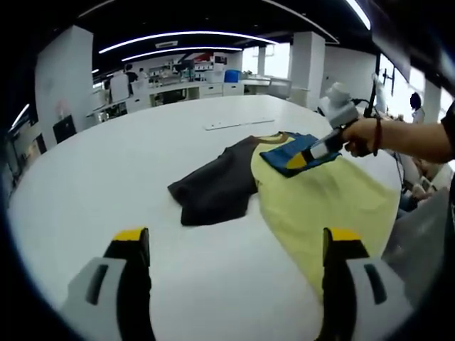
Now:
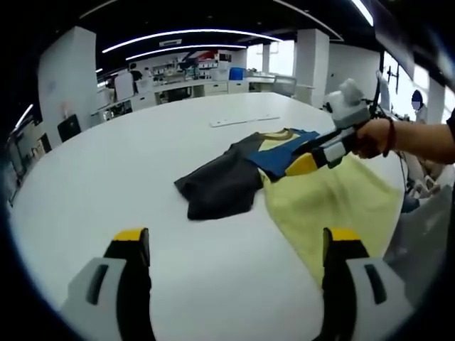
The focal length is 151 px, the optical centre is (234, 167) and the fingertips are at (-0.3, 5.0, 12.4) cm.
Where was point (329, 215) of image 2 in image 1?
[324, 218]
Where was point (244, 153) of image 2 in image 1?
[239, 157]
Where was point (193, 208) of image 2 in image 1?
[187, 214]
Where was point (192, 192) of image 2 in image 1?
[185, 197]
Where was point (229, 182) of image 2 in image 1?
[223, 187]
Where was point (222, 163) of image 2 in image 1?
[216, 167]
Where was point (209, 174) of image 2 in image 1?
[203, 179]
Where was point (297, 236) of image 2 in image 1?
[292, 239]
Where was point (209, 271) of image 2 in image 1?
[204, 276]
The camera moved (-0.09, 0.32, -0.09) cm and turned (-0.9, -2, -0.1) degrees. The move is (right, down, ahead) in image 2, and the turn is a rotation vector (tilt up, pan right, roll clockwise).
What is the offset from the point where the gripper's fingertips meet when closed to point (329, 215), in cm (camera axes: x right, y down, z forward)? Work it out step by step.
Match in image 1: (324, 218)
Lens distortion: too large to triangulate
Depth by eye ≈ 21.0 cm
Right of the camera ≈ 16.2 cm
Down from the camera ≈ 8.1 cm
Offset = (right, down, depth) − fingertips = (16.2, 8.1, 21.0) − (-0.3, 5.0, 12.4) = (16.5, 3.1, 8.6) cm
Between the fingers? no
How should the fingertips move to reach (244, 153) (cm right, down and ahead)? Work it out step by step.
Match in image 1: (239, 157)
Lens distortion: small
Without the rotation = (239, 157) rotated by (0.9, 2, 0.1) degrees = (244, 155)
Shift in y = 155 − 153 = 2 px, too small to triangulate
Depth by eye ≈ 35.6 cm
Right of the camera ≈ 2.5 cm
Down from the camera ≈ -3.5 cm
Offset = (right, down, depth) − fingertips = (2.5, -3.5, 35.6) − (-0.3, 5.0, 12.4) = (2.8, -8.5, 23.2) cm
Between the fingers? no
